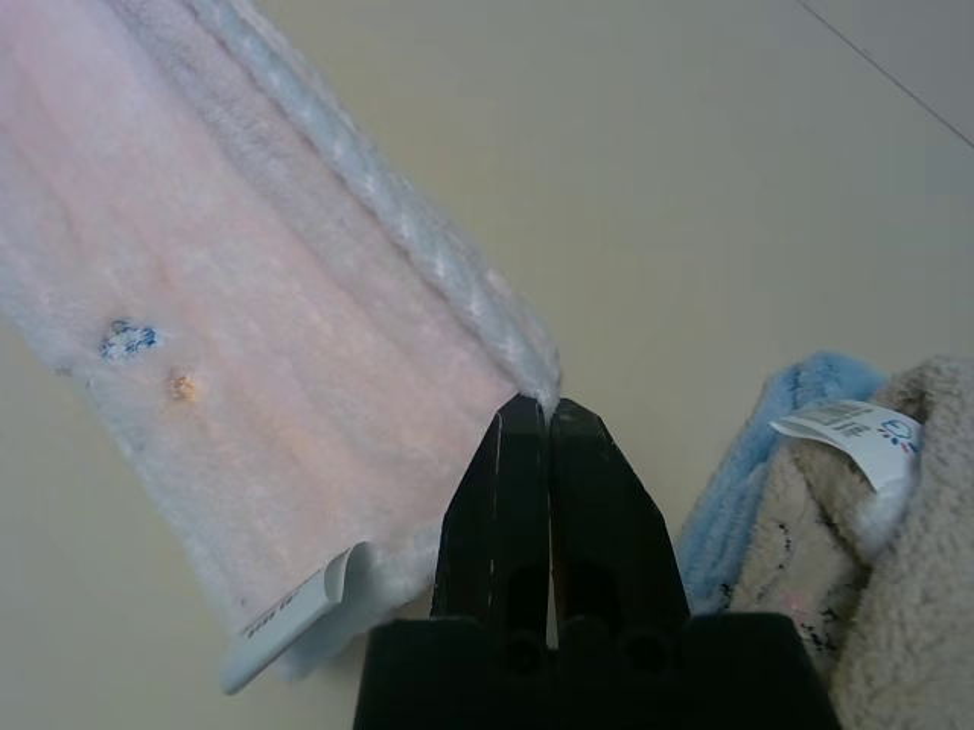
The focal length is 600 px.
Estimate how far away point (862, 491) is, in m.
0.132
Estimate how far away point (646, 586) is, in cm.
7.5
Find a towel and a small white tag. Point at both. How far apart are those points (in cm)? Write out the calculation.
Towel: pixel (299, 353), depth ~ 15.5 cm
Small white tag: pixel (880, 440), depth ~ 13.8 cm
Gap in the image plane ~ 14.1 cm
Depth gap = 15.5 - 13.8 = 1.7 cm
Distance = sqrt(gap in the image plane**2 + depth gap**2) = sqrt(14.1**2 + 1.7**2) = 14.2 cm
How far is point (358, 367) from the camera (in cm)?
15.5
